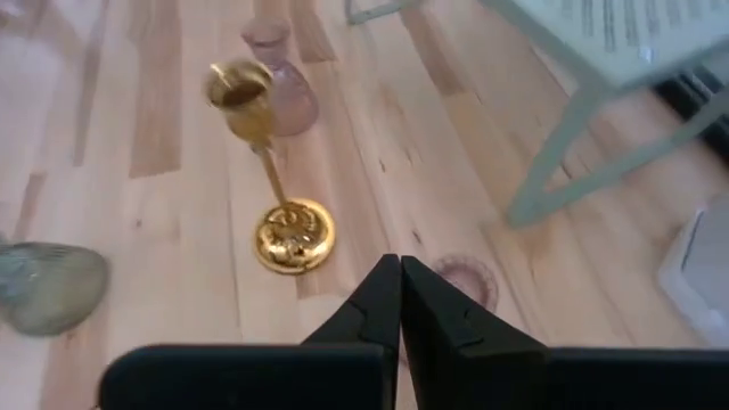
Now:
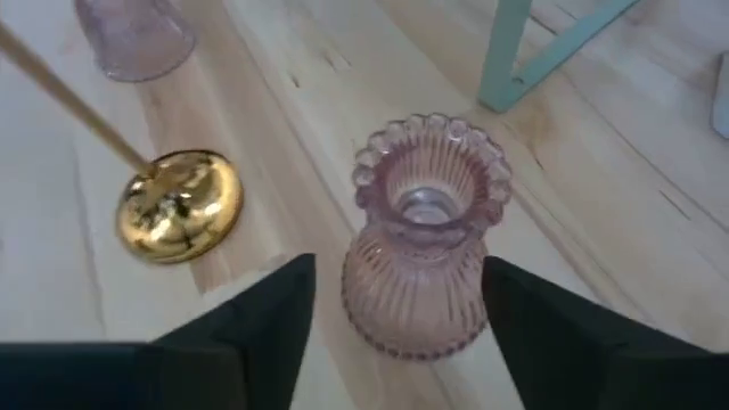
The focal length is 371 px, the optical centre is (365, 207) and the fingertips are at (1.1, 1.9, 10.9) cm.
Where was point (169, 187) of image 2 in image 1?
[293, 223]
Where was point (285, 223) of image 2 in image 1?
[359, 267]
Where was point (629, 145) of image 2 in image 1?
[595, 277]
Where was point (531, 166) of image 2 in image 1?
[526, 275]
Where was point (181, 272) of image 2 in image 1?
[290, 282]
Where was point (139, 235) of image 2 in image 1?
[270, 251]
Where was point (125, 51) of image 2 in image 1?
[273, 113]
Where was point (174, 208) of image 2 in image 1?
[294, 238]
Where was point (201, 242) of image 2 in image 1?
[305, 264]
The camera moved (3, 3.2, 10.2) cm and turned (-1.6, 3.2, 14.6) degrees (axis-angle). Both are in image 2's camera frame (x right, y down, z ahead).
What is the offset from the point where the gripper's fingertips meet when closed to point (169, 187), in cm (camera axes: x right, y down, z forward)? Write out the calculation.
In image 1: (293, 223)
Lens distortion: small
With the camera's turn undone = (293, 223) rotated by (1.6, -3.2, -14.6) degrees = (277, 233)
Parallax in x = 277 − 169 = 108 px
Pixels from centre = 277 − 365 = -88 px
Depth = (focal length × move right − pixels from centre × move ahead) ÷ parallax = (371 × 3 − (-88) × 10.2) ÷ 108 = (1113 − (-897.6)) ÷ 108 = 2010.6 ÷ 108 = 18.6 cm
Right of the camera = (x − centre x) × depth ÷ focal length = (169 − 365) × 18.6 ÷ 371 = -9.8 cm
Down from the camera = (y − centre y) × depth ÷ focal length = (187 − 207) × 18.6 ÷ 371 = -1.0 cm
From the fingertips = (right, down, depth) − fingertips = (-9.8, -1.0, 18.6) − (1.1, 1.9, 10.9) = (-10.9, -2.9, 7.7) cm
Between the fingers? no
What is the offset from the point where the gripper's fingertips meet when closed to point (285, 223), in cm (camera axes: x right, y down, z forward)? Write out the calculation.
In image 1: (359, 267)
Lens distortion: small
With the camera's turn undone = (359, 267) rotated by (1.6, -3.2, -14.6) degrees = (353, 259)
Parallax in x = 353 − 285 = 68 px
Pixels from centre = 353 − 365 = -12 px
Depth = (focal length × move right − pixels from centre × move ahead) ÷ parallax = (371 × 3 − (-12) × 10.2) ÷ 68 = (1113 − (-122.4)) ÷ 68 = 1235.4 ÷ 68 = 18.2 cm
Right of the camera = (x − centre x) × depth ÷ focal length = (285 − 365) × 18.2 ÷ 371 = -3.9 cm
Down from the camera = (y − centre y) × depth ÷ focal length = (223 − 207) × 18.2 ÷ 371 = 0.8 cm
From the fingertips = (right, down, depth) − fingertips = (-3.9, 0.8, 18.2) − (1.1, 1.9, 10.9) = (-5.0, -1.1, 7.3) cm
Between the fingers? no
